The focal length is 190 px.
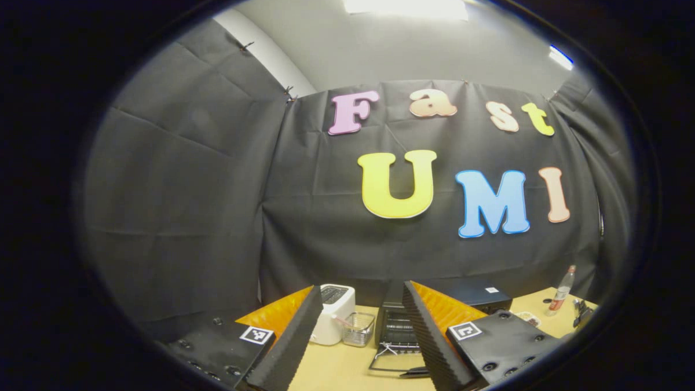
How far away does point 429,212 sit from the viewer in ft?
2.302

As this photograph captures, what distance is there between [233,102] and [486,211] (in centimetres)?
140.7

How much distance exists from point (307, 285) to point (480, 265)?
2.664ft

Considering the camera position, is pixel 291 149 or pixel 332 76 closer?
pixel 291 149

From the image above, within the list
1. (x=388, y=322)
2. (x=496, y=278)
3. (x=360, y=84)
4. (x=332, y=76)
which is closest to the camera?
(x=388, y=322)

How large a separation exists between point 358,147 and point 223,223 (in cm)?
76.5

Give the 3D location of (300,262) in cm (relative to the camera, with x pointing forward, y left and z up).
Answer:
(83.3, 23.5, -36.7)

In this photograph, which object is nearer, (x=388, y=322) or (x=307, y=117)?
(x=388, y=322)

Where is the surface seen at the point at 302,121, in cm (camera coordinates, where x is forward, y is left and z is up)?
(111.4, 30.4, 55.3)

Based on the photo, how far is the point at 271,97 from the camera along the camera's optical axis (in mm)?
1086

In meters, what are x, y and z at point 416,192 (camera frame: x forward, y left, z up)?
(0.732, -0.287, 0.015)

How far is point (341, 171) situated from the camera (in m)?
0.890

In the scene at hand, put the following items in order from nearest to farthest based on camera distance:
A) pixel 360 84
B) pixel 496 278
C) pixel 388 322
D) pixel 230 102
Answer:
pixel 388 322 → pixel 496 278 → pixel 230 102 → pixel 360 84

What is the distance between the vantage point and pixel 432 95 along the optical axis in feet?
2.850

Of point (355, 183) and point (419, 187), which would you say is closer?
point (419, 187)

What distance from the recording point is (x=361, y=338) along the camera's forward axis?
38.4cm

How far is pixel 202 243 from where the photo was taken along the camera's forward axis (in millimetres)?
557

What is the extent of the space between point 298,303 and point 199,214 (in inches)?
29.05

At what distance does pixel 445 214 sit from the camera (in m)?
0.678

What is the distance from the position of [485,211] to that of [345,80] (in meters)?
2.772

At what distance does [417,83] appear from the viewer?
3.091 ft

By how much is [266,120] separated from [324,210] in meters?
0.777

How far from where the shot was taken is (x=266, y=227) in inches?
35.15
